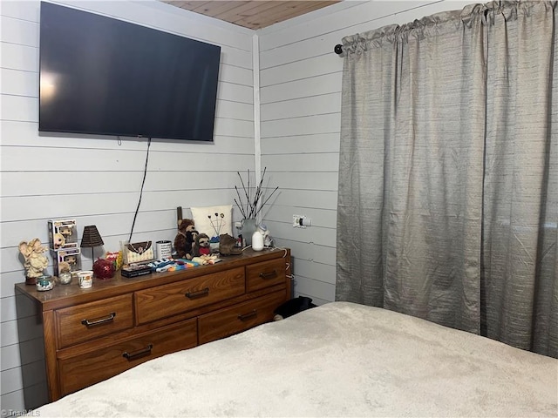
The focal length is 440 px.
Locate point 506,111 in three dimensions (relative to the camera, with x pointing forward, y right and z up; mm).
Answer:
(2215, 1154, 498)

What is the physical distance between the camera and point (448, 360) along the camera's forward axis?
1.55 meters

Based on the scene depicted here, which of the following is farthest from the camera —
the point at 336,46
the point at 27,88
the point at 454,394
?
the point at 336,46

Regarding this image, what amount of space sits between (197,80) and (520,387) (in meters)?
2.54

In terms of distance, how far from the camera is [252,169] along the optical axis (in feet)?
11.8

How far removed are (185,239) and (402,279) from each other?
1413 mm

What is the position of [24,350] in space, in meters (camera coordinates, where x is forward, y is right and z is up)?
(2.37, -1.38, -0.77)

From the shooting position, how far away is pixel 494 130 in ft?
7.34

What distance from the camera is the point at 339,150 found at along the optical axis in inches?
118

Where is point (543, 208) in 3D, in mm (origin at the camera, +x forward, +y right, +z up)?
(2127, 1291, 2)

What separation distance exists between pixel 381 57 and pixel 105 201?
192 centimetres

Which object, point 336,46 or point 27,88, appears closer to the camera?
point 27,88

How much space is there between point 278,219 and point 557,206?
6.44 ft

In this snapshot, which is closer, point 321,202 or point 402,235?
point 402,235

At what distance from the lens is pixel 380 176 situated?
271 cm

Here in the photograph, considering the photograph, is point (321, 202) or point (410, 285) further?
point (321, 202)

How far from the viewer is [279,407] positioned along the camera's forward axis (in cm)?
126

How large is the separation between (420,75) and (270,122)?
4.40ft

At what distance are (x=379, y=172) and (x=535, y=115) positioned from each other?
35.5 inches

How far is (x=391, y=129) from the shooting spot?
8.61 ft

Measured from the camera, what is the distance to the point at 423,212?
8.30ft

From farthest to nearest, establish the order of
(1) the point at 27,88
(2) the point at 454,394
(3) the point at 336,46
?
(3) the point at 336,46, (1) the point at 27,88, (2) the point at 454,394

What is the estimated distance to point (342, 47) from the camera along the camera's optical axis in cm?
290
